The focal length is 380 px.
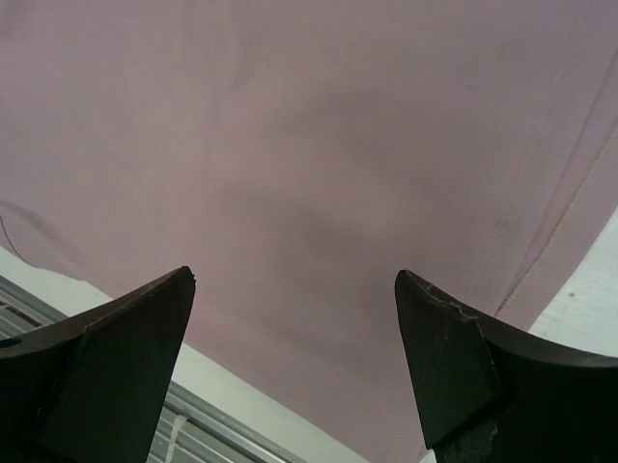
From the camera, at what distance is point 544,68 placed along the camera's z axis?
15.9cm

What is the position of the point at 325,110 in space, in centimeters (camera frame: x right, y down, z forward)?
(0.9, -6.6, 19.6)

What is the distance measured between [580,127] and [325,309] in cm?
15.5

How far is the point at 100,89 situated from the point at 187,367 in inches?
7.99

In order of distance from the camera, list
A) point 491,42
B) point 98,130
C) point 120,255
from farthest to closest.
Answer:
point 120,255, point 98,130, point 491,42

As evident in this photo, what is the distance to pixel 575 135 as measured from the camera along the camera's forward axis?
16.2cm

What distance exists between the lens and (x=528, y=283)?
0.184 m

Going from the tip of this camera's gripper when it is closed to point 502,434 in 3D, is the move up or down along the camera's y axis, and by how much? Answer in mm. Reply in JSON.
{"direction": "down", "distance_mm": 20}

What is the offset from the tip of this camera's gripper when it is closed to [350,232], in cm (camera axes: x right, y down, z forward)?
(2.9, -1.9, 6.0)

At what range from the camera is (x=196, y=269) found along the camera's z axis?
254mm

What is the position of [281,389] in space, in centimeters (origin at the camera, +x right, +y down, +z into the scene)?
(-1.9, 10.3, 25.6)

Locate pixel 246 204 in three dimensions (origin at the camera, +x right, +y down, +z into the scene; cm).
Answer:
(-3.8, -1.9, 22.8)

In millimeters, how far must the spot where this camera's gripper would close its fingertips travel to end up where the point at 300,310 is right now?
89

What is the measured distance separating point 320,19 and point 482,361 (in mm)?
175

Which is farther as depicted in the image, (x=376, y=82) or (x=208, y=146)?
(x=208, y=146)

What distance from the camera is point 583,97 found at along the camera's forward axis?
0.157 metres

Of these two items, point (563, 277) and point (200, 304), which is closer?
point (563, 277)

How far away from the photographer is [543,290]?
0.182 meters

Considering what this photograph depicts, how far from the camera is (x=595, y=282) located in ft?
0.568

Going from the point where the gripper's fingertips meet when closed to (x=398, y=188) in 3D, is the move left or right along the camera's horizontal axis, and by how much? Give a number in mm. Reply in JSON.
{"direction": "right", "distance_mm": 52}

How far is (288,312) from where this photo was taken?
0.778ft

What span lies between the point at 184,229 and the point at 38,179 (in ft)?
0.444

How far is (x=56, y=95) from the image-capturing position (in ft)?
0.843

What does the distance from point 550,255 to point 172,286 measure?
0.551ft

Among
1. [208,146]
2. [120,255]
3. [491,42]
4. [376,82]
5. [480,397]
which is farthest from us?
[120,255]

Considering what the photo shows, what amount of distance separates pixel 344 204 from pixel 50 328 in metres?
0.148

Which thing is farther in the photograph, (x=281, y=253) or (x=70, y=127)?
(x=70, y=127)
